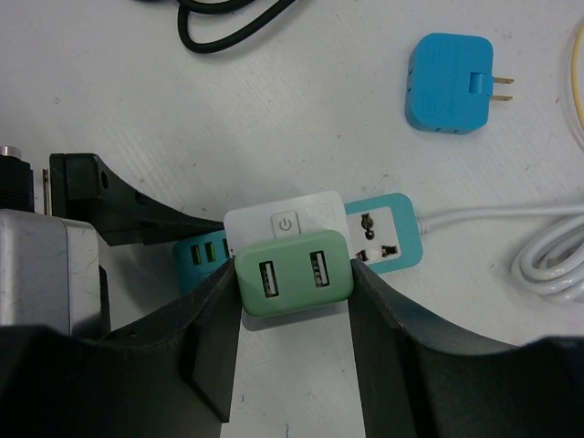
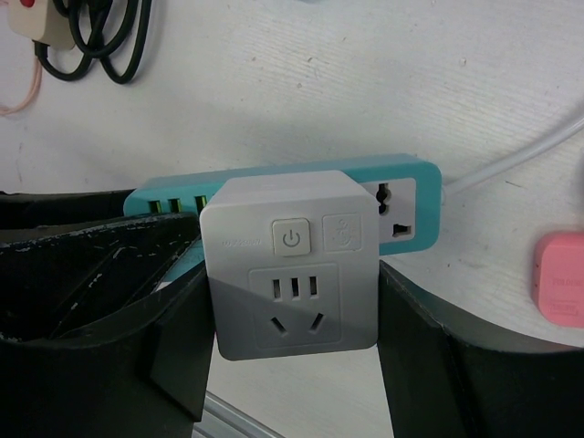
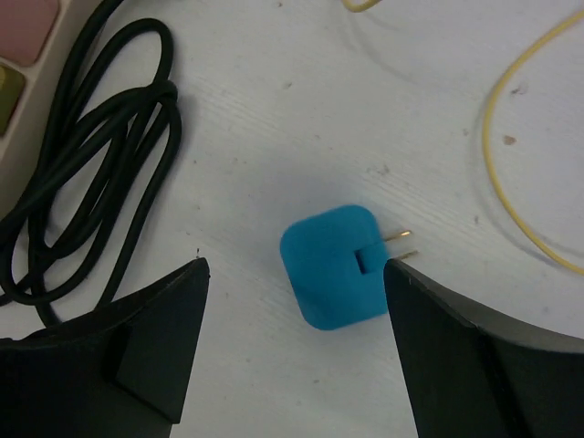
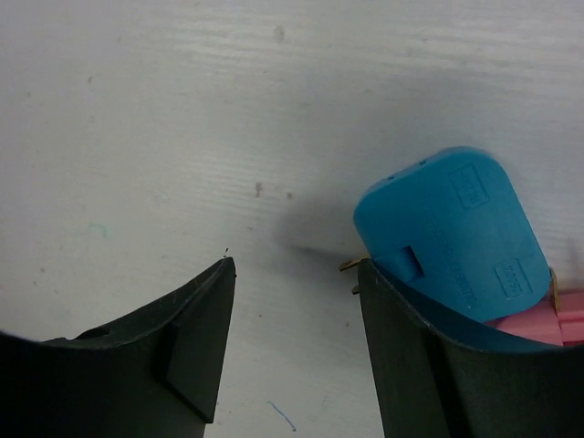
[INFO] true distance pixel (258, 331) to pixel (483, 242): 12 cm
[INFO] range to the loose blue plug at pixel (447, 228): 13 cm
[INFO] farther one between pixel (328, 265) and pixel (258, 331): Pixel (258, 331)
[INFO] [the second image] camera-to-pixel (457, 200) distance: 24 cm
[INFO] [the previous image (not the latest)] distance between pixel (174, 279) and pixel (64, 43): 17 cm
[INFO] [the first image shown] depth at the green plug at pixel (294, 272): 13 cm
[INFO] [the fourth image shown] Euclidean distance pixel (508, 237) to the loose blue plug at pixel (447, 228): 2 cm
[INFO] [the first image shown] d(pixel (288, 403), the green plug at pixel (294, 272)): 18 cm
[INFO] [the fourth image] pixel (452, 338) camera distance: 7 cm
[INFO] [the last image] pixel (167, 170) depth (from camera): 18 cm
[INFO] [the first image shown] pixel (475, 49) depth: 24 cm
